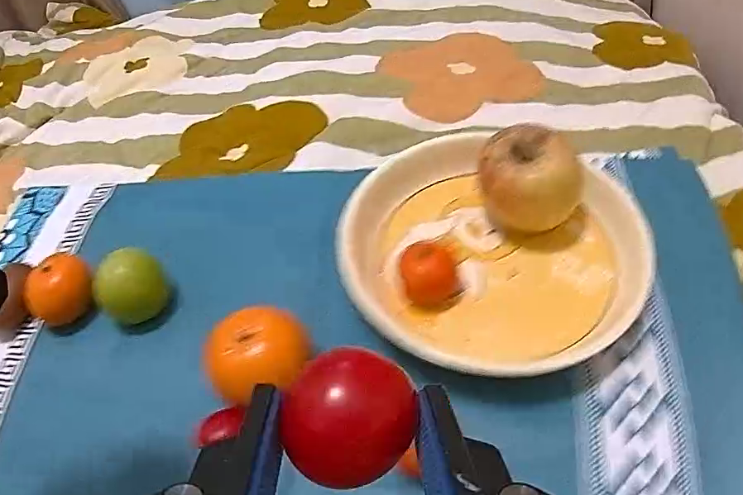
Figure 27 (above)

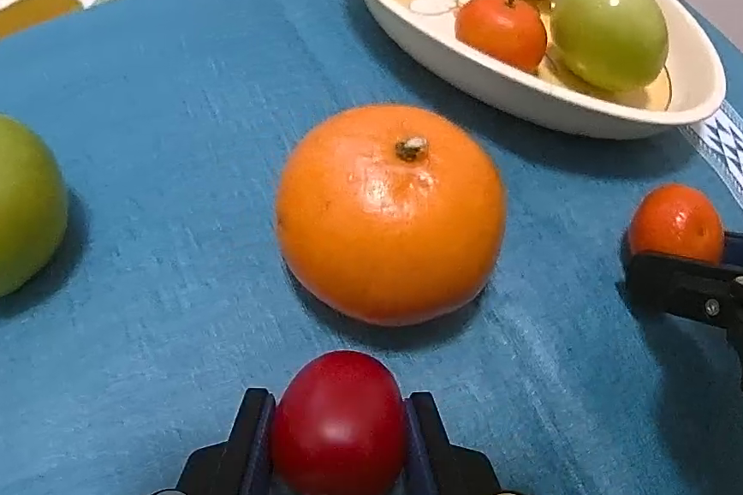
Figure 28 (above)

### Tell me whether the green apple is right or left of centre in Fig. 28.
right

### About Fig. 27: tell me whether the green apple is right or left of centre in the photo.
left

